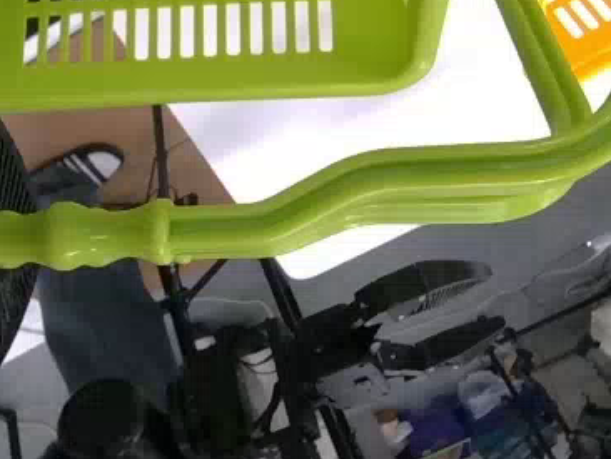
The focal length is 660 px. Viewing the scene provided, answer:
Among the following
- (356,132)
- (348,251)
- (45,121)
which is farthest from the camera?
(45,121)

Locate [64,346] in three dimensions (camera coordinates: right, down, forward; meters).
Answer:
(-0.419, 0.203, 1.110)

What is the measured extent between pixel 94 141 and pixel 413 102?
87.8 centimetres

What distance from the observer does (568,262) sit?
3.189m

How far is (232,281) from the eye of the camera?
222.8cm

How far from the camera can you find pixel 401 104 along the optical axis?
2.388 ft

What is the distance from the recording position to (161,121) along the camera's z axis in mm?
1301

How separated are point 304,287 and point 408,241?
0.435 m

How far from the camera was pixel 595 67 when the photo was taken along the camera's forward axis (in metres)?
0.482

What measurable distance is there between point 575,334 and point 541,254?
2.662 ft

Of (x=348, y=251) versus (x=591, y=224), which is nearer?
(x=348, y=251)

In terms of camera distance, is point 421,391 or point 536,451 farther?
point 421,391

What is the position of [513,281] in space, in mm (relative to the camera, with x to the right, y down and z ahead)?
(978, 245, 3158)

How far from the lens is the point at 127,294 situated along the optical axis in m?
1.183

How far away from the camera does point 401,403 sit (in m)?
4.012

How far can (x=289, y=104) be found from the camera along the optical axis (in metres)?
0.673

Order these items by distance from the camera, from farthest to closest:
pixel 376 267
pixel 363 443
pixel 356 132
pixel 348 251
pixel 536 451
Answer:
pixel 363 443 → pixel 536 451 → pixel 376 267 → pixel 348 251 → pixel 356 132

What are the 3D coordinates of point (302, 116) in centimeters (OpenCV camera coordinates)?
(-0.3, -12.0, 69.6)

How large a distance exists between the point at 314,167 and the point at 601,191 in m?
2.324

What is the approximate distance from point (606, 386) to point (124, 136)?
2541 mm

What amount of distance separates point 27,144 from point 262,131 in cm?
83.0

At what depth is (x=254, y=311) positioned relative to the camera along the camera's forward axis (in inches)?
96.59
